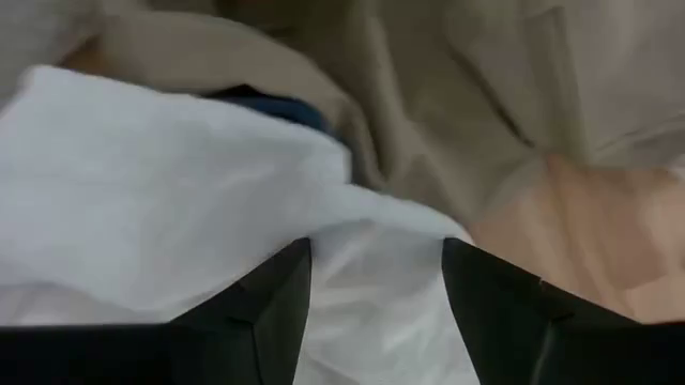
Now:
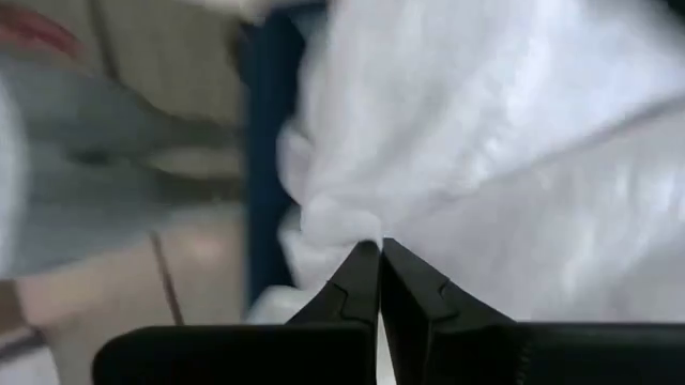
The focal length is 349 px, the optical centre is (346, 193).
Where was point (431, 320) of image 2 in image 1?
on the gripper
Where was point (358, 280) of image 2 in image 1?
on the gripper
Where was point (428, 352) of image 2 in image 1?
on the gripper
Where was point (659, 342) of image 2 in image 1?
on the gripper
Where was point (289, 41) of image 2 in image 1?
out of view
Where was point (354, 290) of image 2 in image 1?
on the gripper
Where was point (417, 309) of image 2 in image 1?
on the gripper
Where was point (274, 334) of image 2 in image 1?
on the gripper
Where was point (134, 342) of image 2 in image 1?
on the gripper
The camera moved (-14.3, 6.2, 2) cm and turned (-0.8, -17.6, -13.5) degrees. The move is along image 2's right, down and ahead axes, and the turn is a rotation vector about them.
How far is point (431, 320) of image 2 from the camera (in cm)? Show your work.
Same point in image 1: it moves with the camera, so can't triangulate
Depth by eye ≈ 5.9 cm
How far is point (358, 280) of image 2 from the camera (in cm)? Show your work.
Same point in image 1: it moves with the camera, so can't triangulate
Depth by eye ≈ 7.5 cm
